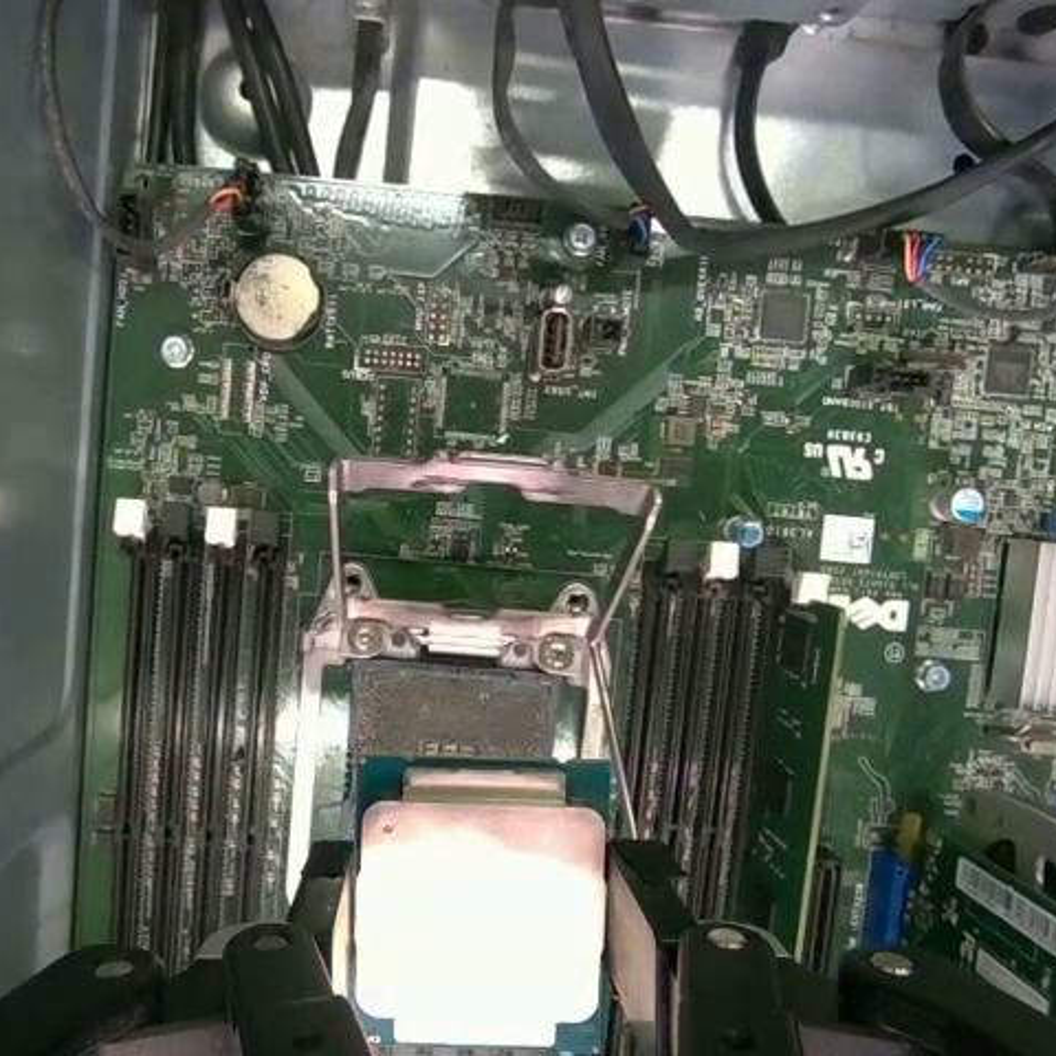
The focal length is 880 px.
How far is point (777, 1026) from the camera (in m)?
0.090
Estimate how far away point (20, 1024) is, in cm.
9.2
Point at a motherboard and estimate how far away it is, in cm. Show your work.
Position in the image: (817, 452)
Endpoints: (98, 561), (1027, 609)
Span in the image = sqrt((1027 - 98)**2 + (609 - 561)**2) = 930 px
True span ~ 23.0 cm
Depth = focal length * true span / span in the image = 880 * 23.0 / 930 = 21.8 cm
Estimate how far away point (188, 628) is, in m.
0.215
